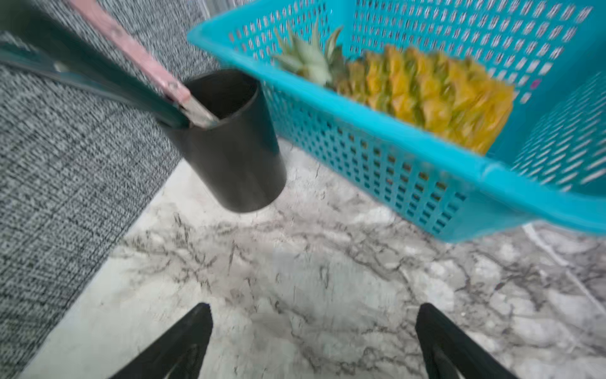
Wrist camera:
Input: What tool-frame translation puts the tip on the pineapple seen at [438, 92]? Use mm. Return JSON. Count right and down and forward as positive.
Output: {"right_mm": 82, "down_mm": -80, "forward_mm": 82}
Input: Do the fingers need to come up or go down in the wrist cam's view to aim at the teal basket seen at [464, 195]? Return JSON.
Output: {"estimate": "up"}
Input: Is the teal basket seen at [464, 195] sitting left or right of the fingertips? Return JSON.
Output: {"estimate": "right"}
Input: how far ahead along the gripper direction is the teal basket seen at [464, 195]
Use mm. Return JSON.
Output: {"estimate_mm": 41}
